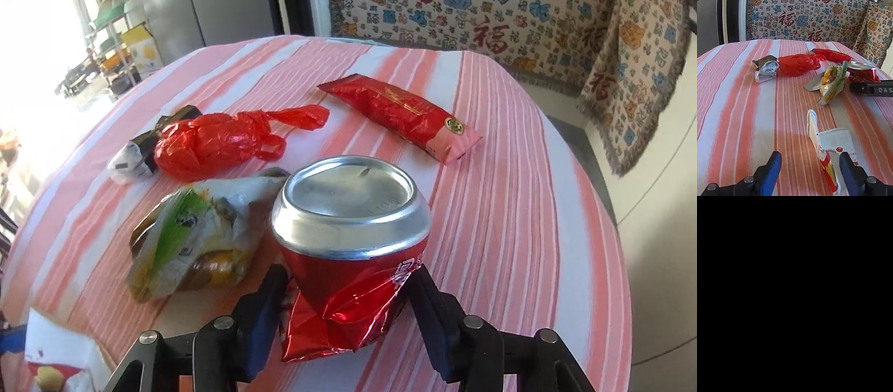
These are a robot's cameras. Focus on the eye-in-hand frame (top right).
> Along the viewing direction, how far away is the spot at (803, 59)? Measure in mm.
Roughly 253 millimetres.
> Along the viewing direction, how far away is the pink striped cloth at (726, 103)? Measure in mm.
Roughly 197 millimetres.
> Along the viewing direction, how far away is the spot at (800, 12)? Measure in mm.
Roughly 853 millimetres.
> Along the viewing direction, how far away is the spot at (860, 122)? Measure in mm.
Roughly 191 millimetres.
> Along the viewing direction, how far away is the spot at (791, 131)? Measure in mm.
Roughly 168 millimetres.
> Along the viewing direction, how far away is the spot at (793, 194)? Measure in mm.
Roughly 107 millimetres.
